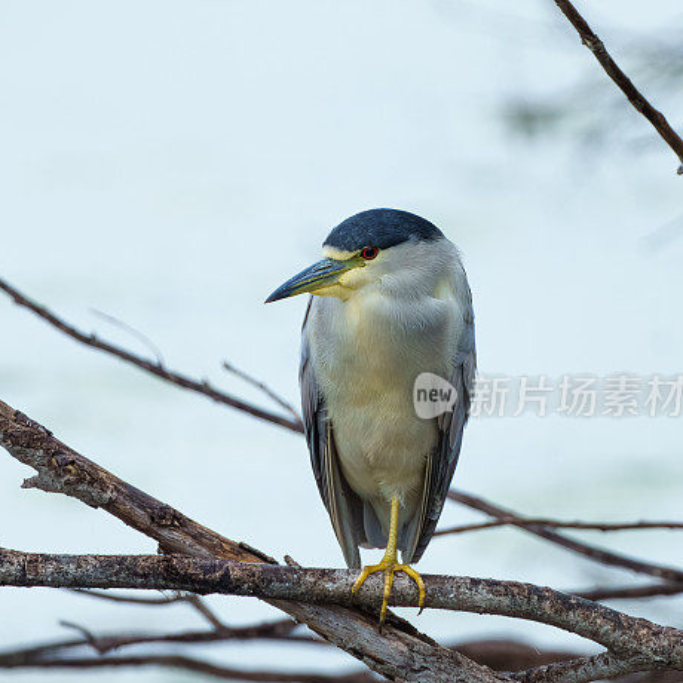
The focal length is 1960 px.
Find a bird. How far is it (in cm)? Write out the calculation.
Position in the image: (386, 383)
Opposite edges: (380, 624), (386, 208)
Apparent size = sqrt((386 - 380)**2 + (624 - 208)**2) = 416 px
Real size ~ 44.0 cm
Distance = focal length * real size / apparent size = 1960 * 44.0 / 416 = 207.3 cm
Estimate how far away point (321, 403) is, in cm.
212.6
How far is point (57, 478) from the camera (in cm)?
162.5
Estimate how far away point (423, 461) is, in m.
2.119
